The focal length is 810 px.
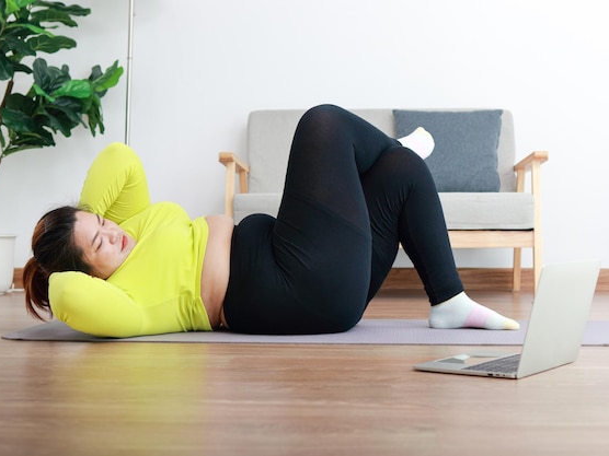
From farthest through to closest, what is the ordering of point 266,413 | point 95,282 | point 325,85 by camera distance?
point 325,85 > point 95,282 > point 266,413

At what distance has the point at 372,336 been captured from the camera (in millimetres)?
2053

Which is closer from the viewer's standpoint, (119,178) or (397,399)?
(397,399)

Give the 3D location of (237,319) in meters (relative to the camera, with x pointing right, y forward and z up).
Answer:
(-0.17, 2.06, -0.23)

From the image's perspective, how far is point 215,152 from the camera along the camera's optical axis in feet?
14.1

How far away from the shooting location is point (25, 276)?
203 centimetres

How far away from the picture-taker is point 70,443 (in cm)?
102

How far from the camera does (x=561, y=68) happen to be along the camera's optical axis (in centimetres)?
415

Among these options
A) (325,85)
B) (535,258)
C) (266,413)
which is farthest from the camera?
(325,85)

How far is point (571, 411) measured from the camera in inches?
46.5

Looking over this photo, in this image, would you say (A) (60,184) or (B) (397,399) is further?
(A) (60,184)

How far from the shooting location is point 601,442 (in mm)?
1006

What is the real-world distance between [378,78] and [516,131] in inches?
30.2

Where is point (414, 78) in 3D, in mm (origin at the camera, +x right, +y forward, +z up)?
(574, 4209, 783)

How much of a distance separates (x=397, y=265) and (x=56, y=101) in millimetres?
1876

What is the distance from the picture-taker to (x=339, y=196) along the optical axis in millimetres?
1898

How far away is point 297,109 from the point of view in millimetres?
4145

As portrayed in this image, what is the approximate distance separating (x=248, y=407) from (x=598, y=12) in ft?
11.8

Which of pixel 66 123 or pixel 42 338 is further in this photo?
pixel 66 123

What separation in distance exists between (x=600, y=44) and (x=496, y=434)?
3.55 metres

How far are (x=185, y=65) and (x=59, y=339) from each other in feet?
8.31

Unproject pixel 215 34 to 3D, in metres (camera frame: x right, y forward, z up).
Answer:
(-0.47, 4.29, 1.03)

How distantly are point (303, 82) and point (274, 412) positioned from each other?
324cm
